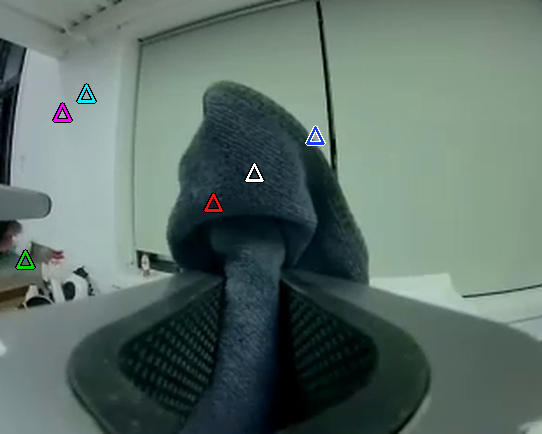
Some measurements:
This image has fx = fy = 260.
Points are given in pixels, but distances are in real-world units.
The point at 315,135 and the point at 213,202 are 159 centimetres apart.
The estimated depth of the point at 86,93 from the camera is 196 centimetres.
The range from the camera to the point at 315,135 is 158 centimetres.
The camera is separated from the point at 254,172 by 9 centimetres.
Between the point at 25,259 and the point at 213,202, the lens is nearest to the point at 213,202.
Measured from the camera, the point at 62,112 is 210 centimetres away.
